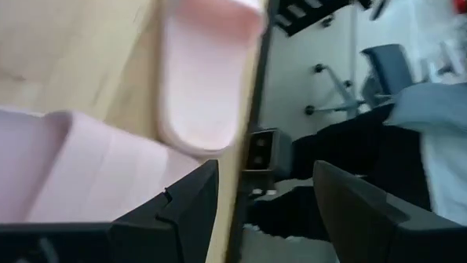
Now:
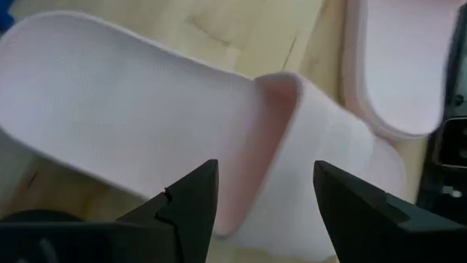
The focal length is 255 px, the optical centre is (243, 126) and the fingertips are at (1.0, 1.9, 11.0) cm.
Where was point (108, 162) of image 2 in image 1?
out of view
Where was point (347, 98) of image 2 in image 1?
[158, 123]
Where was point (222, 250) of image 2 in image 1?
out of view
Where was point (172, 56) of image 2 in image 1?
out of view
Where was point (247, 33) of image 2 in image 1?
[50, 69]
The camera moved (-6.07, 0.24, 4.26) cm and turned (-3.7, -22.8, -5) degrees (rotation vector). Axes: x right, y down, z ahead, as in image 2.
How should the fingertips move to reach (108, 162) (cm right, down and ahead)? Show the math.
In image 1: out of view, so can't triangulate
Estimated depth ≈ 13.0 cm
Right of the camera = (x − centre x) × depth ÷ focal length = (108 − 243) × 13.0 ÷ 255 = -6.9 cm
Down from the camera = (y − centre y) × depth ÷ focal length = (162 − 126) × 13.0 ÷ 255 = 1.8 cm
From the fingertips = (right, down, depth) − fingertips = (-6.9, 1.8, 13.0) − (1.0, 1.9, 11.0) = (-7.9, -0.1, 2.0) cm
Between the fingers? no
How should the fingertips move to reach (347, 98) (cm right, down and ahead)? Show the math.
In image 1: (158, 123)
Lens distortion: small
Corrected for the turn = (158, 123) rotated by (3.7, 22.8, 5) degrees = (264, 104)
Shift in x = 264 − 347 = -83 px
Pixels from centre = 264 − 243 = 21 px
Depth = (focal length × move right − pixels from centre × move ahead) ÷ shift = (255 × (-6.07) − 21 × 4.26) ÷ (-83) = (-1547.85 − 89.46) ÷ (-83) = -1637.31 ÷ (-83) = 19.7 cm
Right of the camera = (x − centre x) × depth ÷ focal length = (347 − 243) × 19.7 ÷ 255 = 8.0 cm
Down from the camera = (y − centre y) × depth ÷ focal length = (98 − 126) × 19.7 ÷ 255 = -2.2 cm
From the fingertips = (right, down, depth) − fingertips = (8.0, -2.2, 19.7) − (1.0, 1.9, 11.0) = (7.0, -4.1, 8.7) cm
Between the fingers? no
